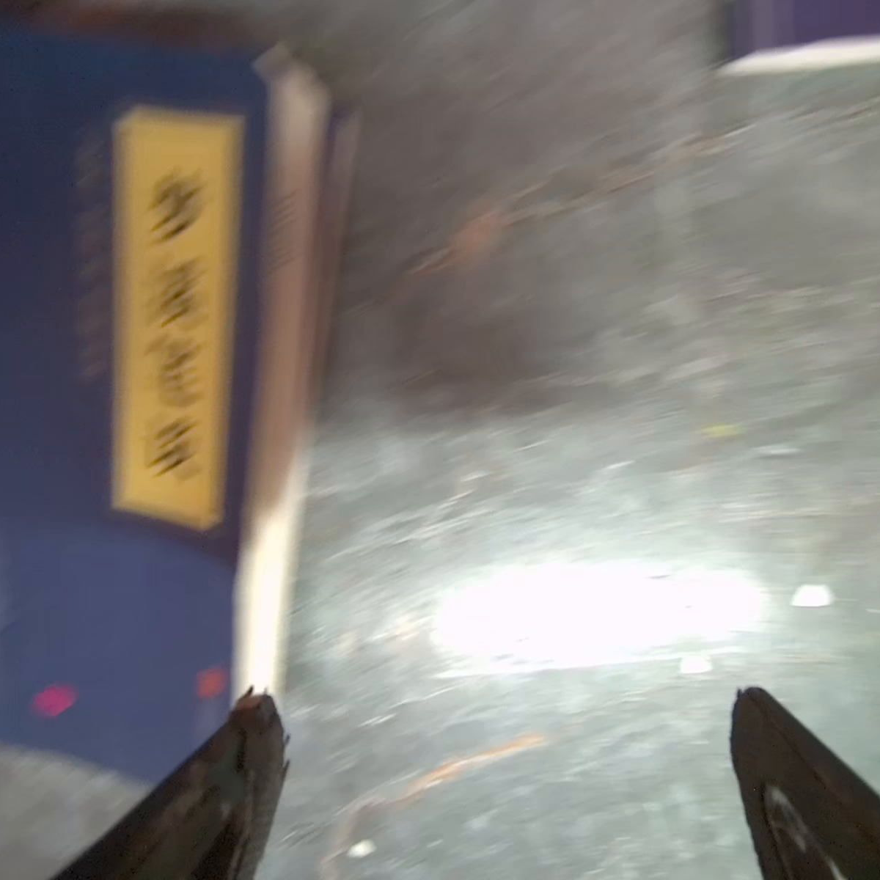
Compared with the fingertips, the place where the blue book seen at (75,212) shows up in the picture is higher.
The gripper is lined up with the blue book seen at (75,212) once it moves 11 cm to the left and 8 cm up.
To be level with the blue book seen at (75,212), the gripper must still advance 7 cm.
